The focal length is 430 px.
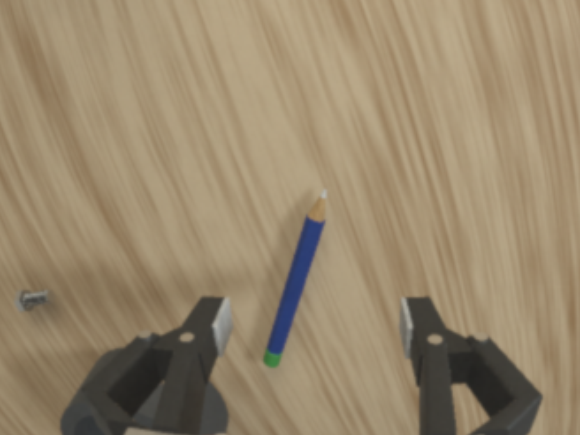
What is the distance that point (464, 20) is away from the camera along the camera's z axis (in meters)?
0.16

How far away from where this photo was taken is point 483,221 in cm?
19.0

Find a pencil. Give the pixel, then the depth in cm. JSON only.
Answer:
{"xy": [296, 282], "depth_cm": 20.1}

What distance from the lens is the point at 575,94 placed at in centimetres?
16.2

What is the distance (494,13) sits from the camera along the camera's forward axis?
0.15 metres

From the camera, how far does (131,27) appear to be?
172 millimetres

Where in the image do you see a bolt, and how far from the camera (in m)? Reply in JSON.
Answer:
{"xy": [30, 299], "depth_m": 0.224}

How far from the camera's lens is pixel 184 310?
0.22 metres

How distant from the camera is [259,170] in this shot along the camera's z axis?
0.19m

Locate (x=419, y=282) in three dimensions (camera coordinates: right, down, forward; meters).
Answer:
(0.063, 0.032, 0.205)

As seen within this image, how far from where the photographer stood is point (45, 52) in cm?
17.9
